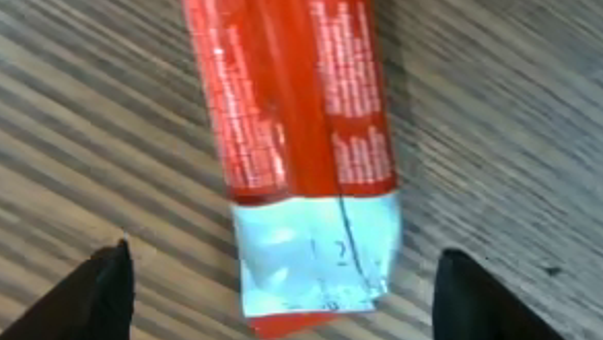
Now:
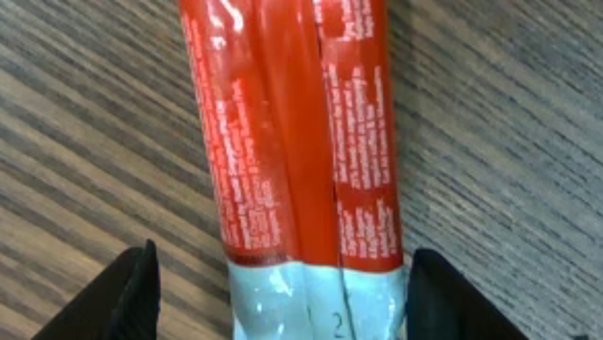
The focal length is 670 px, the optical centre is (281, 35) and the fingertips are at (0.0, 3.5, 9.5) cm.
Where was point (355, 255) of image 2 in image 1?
[353, 182]
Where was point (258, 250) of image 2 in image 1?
[261, 189]
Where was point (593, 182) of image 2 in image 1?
[556, 119]
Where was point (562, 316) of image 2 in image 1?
[535, 250]
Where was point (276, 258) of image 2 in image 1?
[279, 195]
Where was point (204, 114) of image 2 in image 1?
[202, 62]
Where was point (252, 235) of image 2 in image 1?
[254, 175]
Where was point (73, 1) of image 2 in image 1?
out of view
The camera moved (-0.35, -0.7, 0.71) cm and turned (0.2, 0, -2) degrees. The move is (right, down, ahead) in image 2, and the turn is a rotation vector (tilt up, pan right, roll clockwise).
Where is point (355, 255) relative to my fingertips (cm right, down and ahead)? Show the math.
Match in image 1: (353, 182)
Lens distortion: small
Without the rotation = (353, 182) rotated by (-0.2, 0, 2) degrees = (348, 187)
Parallax in y = 187 - 255 = -68 px
Pixels from centre = 187 - 35 = 152 px
Depth = (focal length * move down - pixels from centre * move ahead) / parallax = (670 * (-0.7) - 152 * 0.71) / (-68) = (-469 - 107.92) / (-68) = -576.92 / (-68) = 8.5 cm
Right of the camera = (x - centre x) * depth / focal length = (355 - 281) * 8.5 / 670 = 0.9 cm
Down from the camera = (y - centre y) * depth / focal length = (255 - 35) * 8.5 / 670 = 2.8 cm
Offset = (right, down, depth) - fingertips = (0.9, 2.8, 8.5) - (0.0, 3.5, 9.5) = (0.9, -0.7, -1.0) cm
Between the fingers? maybe
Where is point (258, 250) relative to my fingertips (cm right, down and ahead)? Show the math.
Match in image 1: (261, 189)
Lens distortion: small
Without the rotation = (261, 189) rotated by (-0.2, 0, 2) degrees = (256, 191)
Parallax in y = 191 - 250 = -59 px
Pixels from centre = 191 - 35 = 156 px
Depth = (focal length * move down - pixels from centre * move ahead) / parallax = (670 * (-0.7) - 156 * 0.71) / (-59) = (-469 - 110.76) / (-59) = -579.76 / (-59) = 9.8 cm
Right of the camera = (x - centre x) * depth / focal length = (258 - 281) * 9.8 / 670 = -0.3 cm
Down from the camera = (y - centre y) * depth / focal length = (250 - 35) * 9.8 / 670 = 3.1 cm
Offset = (right, down, depth) - fingertips = (-0.3, 3.1, 9.8) - (0.0, 3.5, 9.5) = (-0.3, -0.4, 0.3) cm
Between the fingers? yes
